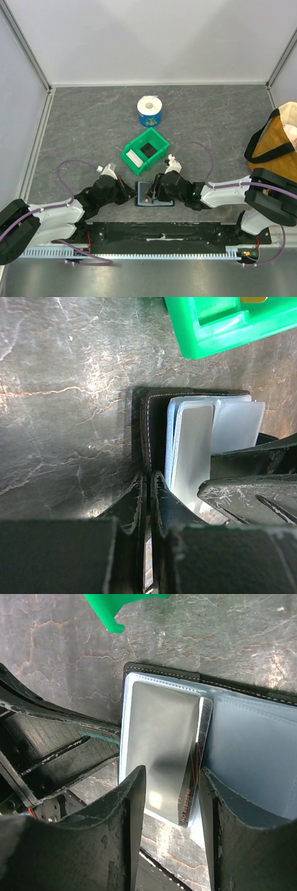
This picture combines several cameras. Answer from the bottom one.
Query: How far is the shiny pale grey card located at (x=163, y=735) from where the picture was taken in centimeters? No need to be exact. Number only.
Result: 15
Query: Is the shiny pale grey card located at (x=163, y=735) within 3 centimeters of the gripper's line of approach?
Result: yes
